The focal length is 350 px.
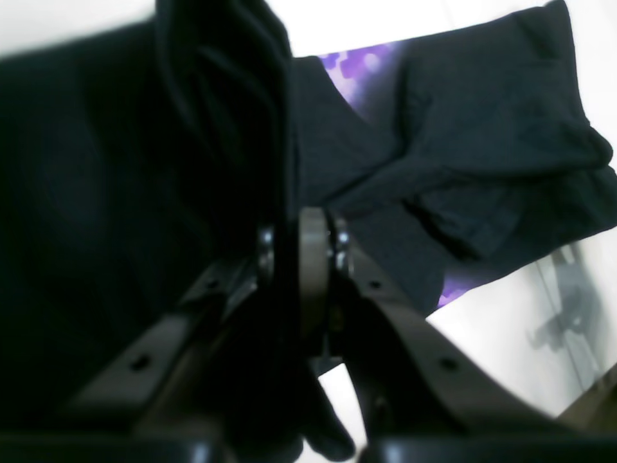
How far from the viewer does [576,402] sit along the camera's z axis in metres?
0.284

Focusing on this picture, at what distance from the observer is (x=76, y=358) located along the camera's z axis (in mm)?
138

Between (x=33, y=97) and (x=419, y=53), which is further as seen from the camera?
(x=419, y=53)

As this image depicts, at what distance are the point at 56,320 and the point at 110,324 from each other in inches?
0.81

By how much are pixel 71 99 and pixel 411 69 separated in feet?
0.685

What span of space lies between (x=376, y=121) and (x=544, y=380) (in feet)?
0.781

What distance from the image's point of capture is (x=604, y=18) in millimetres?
403

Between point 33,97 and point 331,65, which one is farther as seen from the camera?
point 331,65

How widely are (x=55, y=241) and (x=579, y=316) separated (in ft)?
1.246

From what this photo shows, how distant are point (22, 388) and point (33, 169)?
94 mm

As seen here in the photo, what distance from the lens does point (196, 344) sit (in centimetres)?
6.7

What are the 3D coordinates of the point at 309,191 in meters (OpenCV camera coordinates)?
(0.000, -0.023, 0.204)

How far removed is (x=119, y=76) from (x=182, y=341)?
6.35 inches

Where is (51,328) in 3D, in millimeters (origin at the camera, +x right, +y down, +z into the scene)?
(-104, 39, 137)

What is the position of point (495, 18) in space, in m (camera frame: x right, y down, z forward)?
(0.154, -0.176, 0.293)

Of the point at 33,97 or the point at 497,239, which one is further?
the point at 497,239

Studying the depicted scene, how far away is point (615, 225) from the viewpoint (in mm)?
309

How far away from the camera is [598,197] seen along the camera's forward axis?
0.999ft

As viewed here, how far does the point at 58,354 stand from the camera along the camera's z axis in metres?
0.136

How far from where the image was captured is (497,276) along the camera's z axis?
0.834 feet

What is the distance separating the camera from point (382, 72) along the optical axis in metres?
0.240
